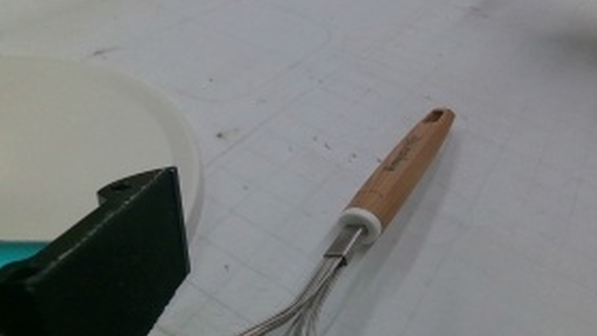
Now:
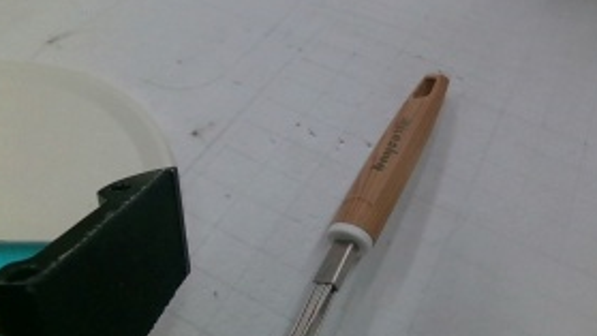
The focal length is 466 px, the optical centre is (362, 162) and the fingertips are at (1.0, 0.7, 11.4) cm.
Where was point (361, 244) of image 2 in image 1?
[371, 229]
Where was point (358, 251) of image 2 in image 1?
[367, 236]
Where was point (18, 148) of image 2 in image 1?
[60, 128]
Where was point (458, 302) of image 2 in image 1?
[460, 297]
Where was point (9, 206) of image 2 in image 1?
[45, 172]
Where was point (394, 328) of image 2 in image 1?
[397, 313]
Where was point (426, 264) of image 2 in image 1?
[430, 262]
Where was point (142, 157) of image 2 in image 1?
[172, 148]
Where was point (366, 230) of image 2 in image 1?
[377, 216]
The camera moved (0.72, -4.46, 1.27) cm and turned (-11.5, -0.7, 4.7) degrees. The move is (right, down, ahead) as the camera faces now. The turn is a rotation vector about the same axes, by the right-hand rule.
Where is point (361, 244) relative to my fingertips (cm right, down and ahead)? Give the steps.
In image 1: (371, 229)
Lens distortion: small
Without the rotation = (371, 229) rotated by (11.5, 0.7, -4.7) degrees = (378, 134)
Disparity in y = 134 - 244 = -110 px
Pixels from centre = 134 - 162 = -28 px
Depth = (focal length × move down - pixels from centre × move ahead) / disparity = (466 × (-4.46) - (-28) × 1.27) / (-110) = (-2078.36 - (-35.56)) / (-110) = -2042.8 / (-110) = 18.6 cm
Right of the camera = (x - centre x) × depth / focal length = (361 - 362) × 18.6 / 466 = 0.0 cm
Down from the camera = (y - centre y) × depth / focal length = (244 - 162) × 18.6 / 466 = 3.3 cm
Offset = (right, down, depth) - fingertips = (0.0, 3.3, 18.6) - (1.0, 0.7, 11.4) = (-1.0, 2.6, 7.2) cm
Between the fingers? no
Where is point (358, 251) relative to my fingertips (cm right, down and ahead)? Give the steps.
In image 1: (367, 236)
Lens distortion: small
Without the rotation = (367, 236) rotated by (11.5, 0.7, -4.7) degrees = (375, 141)
Disparity in y = 141 - 251 = -110 px
Pixels from centre = 141 - 162 = -21 px
Depth = (focal length × move down - pixels from centre × move ahead) / disparity = (466 × (-4.46) - (-21) × 1.27) / (-110) = (-2078.36 - (-26.67)) / (-110) = -2051.69 / (-110) = 18.7 cm
Right of the camera = (x - centre x) × depth / focal length = (358 - 362) × 18.7 / 466 = -0.2 cm
Down from the camera = (y - centre y) × depth / focal length = (251 - 162) × 18.7 / 466 = 3.6 cm
Offset = (right, down, depth) - fingertips = (-0.2, 3.6, 18.7) - (1.0, 0.7, 11.4) = (-1.2, 2.9, 7.3) cm
Between the fingers? no
